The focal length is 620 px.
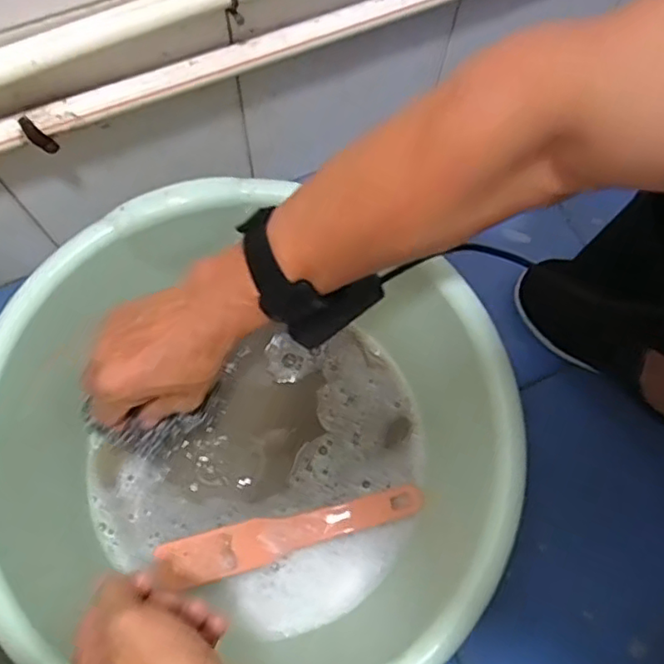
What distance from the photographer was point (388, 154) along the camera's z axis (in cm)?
28.4

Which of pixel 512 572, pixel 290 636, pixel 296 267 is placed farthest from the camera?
pixel 512 572

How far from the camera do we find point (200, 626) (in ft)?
1.209

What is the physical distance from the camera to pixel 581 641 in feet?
1.757

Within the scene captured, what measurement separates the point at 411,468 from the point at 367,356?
0.110 metres

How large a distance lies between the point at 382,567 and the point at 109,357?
0.285m

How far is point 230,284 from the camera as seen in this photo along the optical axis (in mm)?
373

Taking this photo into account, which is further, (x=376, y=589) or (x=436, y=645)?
(x=376, y=589)

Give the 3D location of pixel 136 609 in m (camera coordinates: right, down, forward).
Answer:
(-0.101, 0.144, 0.320)

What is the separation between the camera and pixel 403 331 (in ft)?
1.822

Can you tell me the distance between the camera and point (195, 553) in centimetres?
50.3

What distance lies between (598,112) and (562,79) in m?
0.021

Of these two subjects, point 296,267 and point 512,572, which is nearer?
point 296,267

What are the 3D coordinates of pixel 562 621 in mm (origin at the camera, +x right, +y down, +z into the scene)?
(201, 253, 540)

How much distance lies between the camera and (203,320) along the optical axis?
1.282 ft

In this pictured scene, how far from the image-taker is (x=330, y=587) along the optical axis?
51.4 centimetres

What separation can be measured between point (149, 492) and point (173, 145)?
30.1cm

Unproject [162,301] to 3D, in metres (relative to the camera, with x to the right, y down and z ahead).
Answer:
(-0.112, -0.020, 0.409)

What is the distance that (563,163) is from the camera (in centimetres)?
26.1

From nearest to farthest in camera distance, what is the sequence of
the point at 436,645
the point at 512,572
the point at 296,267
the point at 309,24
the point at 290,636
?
the point at 296,267, the point at 436,645, the point at 309,24, the point at 290,636, the point at 512,572

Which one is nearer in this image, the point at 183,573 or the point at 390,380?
the point at 183,573

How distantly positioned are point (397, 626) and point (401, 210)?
0.365m

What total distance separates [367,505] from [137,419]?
0.205 meters
